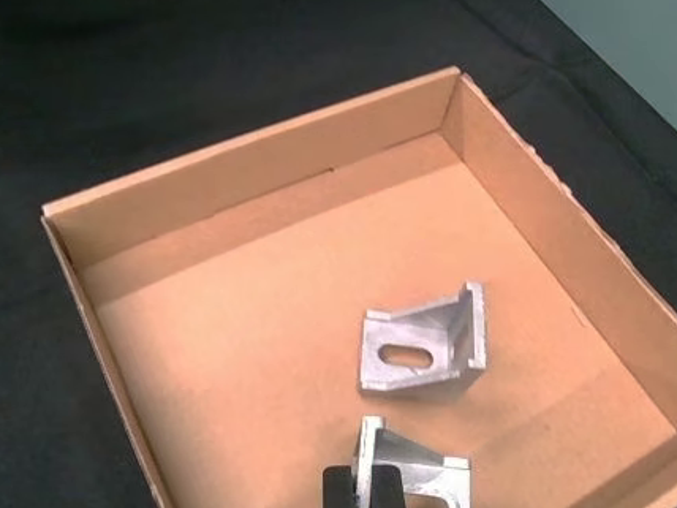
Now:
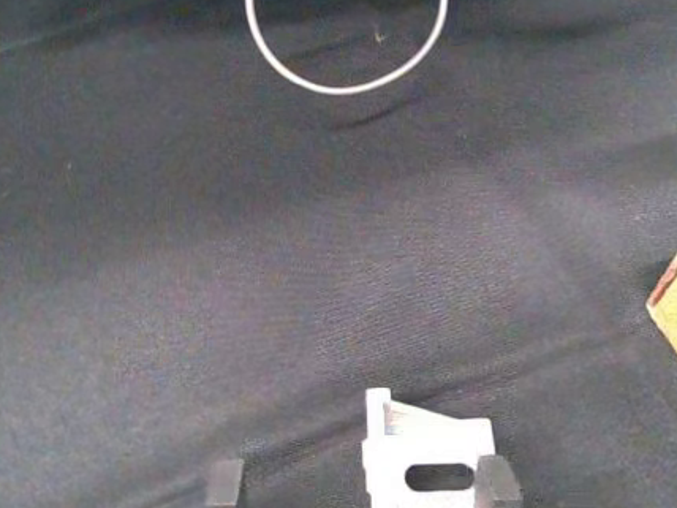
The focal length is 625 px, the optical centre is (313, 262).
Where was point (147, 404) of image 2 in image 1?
out of view
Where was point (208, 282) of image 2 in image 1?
out of view
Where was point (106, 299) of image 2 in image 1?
out of view
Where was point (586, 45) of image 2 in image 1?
[91, 41]
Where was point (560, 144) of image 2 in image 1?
[40, 129]
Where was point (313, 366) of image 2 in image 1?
out of view
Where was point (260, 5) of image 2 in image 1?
out of view
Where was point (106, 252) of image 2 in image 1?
out of view
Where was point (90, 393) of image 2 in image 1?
out of view
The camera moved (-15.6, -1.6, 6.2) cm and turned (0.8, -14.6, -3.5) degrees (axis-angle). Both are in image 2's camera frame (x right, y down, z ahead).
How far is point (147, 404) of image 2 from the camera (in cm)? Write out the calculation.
In image 1: out of view, so can't triangulate
Depth by eye ≈ 22.6 cm
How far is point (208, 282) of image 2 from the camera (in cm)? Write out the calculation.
In image 1: out of view, so can't triangulate
Depth by eye ≈ 25.1 cm
